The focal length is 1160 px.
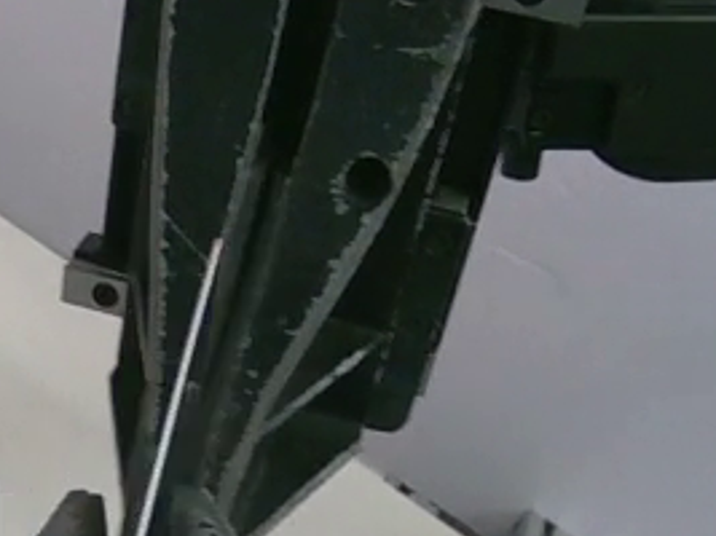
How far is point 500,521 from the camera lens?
78.2 centimetres

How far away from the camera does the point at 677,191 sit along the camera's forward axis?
0.709m

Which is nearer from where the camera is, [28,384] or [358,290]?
[358,290]

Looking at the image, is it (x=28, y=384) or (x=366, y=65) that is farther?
(x=28, y=384)

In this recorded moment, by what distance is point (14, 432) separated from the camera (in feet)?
1.723

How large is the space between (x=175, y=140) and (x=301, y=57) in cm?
2.5

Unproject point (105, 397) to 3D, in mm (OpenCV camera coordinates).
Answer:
(-133, 68, 594)

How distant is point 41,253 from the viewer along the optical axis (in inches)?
26.98

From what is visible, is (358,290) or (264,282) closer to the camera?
(264,282)

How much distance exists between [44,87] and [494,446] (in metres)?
0.378

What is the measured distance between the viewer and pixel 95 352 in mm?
626

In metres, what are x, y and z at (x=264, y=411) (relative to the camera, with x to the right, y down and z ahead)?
(-0.015, 0.023, 0.181)

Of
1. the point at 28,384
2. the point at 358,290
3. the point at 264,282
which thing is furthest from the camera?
the point at 28,384

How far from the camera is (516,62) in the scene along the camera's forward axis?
22.8 centimetres

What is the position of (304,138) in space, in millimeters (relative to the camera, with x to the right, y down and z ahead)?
(-9, -21, 190)

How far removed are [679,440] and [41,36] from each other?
47.8 cm

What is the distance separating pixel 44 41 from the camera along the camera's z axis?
75.2 centimetres

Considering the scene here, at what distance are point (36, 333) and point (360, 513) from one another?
20.4 centimetres

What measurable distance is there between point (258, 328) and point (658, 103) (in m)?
0.136

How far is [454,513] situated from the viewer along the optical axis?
78.6cm

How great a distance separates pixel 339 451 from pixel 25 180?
23.72 inches

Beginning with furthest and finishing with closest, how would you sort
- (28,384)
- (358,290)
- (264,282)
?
(28,384), (358,290), (264,282)

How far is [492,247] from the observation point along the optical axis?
738 mm
